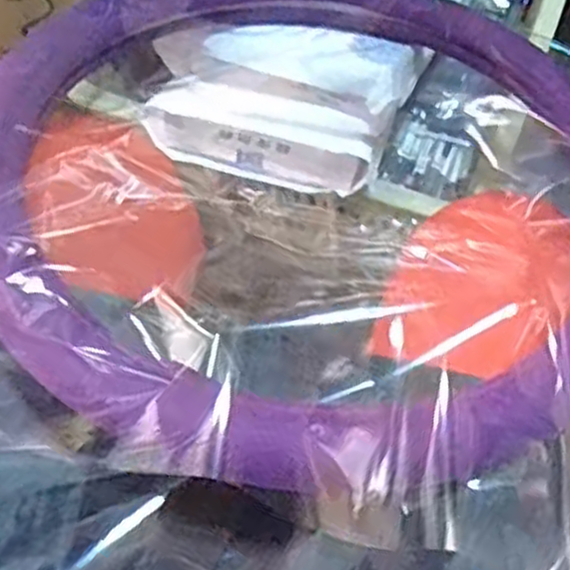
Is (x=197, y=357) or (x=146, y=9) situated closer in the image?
(x=197, y=357)

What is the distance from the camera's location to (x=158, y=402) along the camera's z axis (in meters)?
0.363

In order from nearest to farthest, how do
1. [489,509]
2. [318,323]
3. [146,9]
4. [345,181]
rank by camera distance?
[489,509], [318,323], [146,9], [345,181]

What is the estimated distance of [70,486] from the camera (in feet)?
1.178

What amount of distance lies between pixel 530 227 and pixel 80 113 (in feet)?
0.831

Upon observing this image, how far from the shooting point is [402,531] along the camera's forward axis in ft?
1.154

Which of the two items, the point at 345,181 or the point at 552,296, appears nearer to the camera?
the point at 552,296

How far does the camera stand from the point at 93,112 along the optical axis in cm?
45.2

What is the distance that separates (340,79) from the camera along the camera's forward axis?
50.7 centimetres

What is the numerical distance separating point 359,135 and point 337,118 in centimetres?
1.8

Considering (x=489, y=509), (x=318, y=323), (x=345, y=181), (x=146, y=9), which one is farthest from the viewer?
(x=345, y=181)

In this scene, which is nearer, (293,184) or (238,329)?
(238,329)

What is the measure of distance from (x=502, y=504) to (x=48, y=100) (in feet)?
1.018

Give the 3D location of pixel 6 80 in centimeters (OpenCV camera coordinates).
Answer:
(-14.2, -10.5, 41.4)

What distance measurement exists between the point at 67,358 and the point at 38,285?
34 millimetres

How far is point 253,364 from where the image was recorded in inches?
14.64

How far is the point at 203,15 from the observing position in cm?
50.8

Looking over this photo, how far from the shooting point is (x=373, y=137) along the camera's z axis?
515 millimetres

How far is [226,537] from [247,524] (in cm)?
1.1

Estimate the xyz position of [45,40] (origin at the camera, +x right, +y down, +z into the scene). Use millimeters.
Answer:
(-131, -134, 442)

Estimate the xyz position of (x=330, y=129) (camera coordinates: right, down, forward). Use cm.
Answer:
(3.0, -10.1, 51.2)

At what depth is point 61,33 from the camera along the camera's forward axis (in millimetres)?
452

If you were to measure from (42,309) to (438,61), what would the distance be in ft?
1.750
